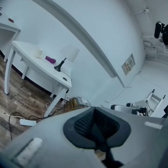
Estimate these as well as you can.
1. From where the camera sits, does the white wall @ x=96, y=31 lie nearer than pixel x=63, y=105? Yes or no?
yes
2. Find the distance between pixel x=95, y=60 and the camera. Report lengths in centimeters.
106.8
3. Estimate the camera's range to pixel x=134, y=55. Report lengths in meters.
1.083
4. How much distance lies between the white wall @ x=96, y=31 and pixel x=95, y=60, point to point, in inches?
21.2
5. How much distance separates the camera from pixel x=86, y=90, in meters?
1.379
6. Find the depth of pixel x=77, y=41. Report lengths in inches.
33.3
